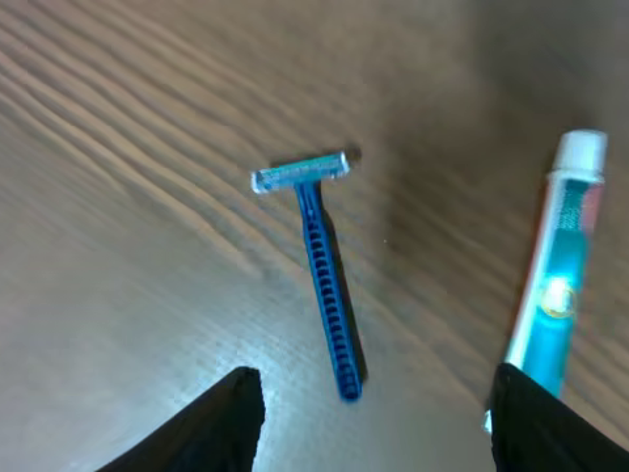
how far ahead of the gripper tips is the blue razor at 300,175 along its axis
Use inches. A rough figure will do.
5in
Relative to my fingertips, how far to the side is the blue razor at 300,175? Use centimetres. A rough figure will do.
left 3cm
